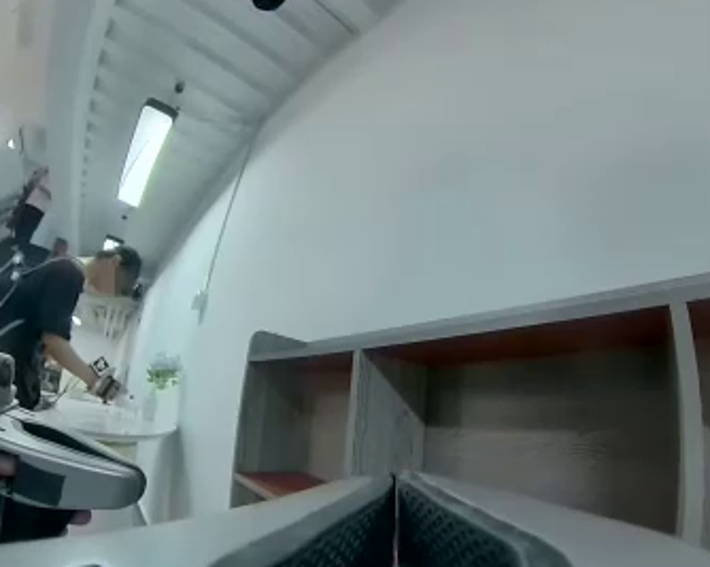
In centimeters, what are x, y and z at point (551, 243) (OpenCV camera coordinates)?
(24.3, -5.6, 35.6)

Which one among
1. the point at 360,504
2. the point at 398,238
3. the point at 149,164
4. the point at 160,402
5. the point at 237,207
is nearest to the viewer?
the point at 360,504

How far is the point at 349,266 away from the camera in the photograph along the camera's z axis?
668 millimetres

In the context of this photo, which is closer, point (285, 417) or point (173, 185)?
point (285, 417)

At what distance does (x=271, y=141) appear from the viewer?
1.60 metres

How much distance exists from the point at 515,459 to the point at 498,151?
1.494ft

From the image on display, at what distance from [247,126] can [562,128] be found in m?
2.13

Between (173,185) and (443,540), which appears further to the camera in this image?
(173,185)

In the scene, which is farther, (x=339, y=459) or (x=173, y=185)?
(x=173, y=185)

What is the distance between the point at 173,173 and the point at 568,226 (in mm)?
2898

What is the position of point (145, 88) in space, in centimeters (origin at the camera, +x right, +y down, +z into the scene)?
(-132.8, -123.2, 174.7)

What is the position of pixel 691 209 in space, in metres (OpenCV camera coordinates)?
(0.356, -0.094, 0.235)

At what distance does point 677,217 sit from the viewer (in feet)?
0.81

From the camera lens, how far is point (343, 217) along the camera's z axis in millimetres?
757

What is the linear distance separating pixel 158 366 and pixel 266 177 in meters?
0.96

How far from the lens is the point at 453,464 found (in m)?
0.35

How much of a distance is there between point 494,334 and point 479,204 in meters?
0.27

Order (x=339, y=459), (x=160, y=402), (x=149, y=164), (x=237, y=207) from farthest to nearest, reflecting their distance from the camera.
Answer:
(x=149, y=164) > (x=237, y=207) > (x=160, y=402) > (x=339, y=459)

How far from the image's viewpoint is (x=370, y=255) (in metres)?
0.63

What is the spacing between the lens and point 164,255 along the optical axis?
369.2 centimetres

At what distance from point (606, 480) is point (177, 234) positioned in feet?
12.48

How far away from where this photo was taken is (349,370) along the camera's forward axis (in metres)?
0.54

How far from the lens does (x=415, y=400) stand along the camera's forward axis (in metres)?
0.40
